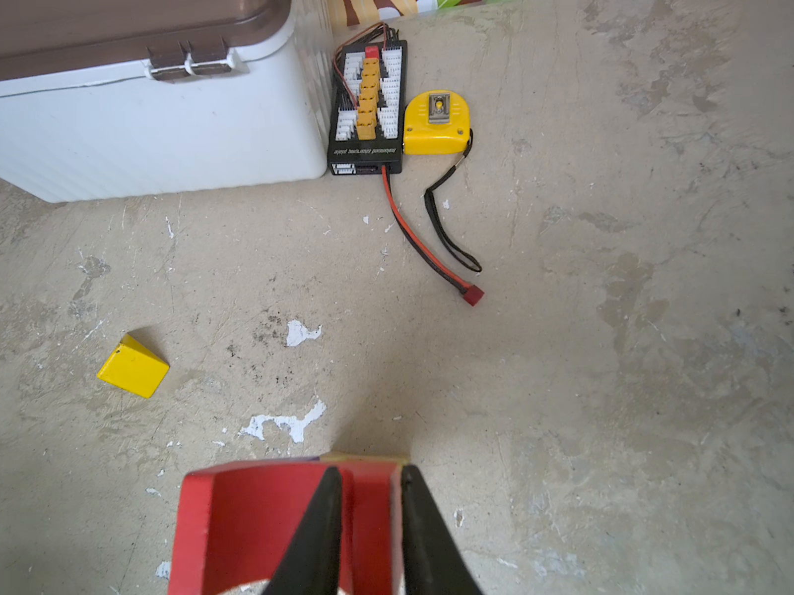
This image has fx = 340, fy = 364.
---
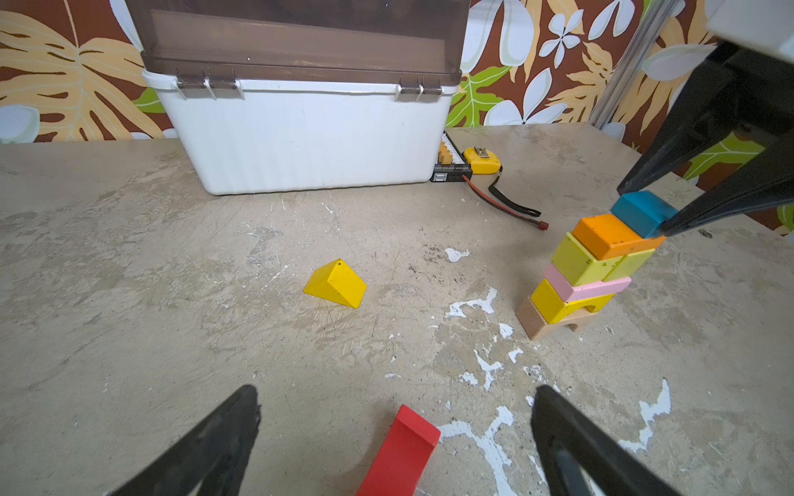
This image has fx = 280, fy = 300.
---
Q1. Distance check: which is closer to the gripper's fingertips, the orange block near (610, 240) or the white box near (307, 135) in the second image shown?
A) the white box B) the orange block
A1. B) the orange block

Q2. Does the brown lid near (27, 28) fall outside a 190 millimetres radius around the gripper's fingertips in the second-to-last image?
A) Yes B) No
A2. A) Yes

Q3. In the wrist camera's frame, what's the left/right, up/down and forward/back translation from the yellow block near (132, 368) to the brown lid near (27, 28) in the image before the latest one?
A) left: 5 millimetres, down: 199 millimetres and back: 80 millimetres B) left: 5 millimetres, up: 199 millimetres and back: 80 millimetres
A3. B) left: 5 millimetres, up: 199 millimetres and back: 80 millimetres

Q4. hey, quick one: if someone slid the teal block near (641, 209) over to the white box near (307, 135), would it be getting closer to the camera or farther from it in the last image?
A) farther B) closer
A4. A) farther

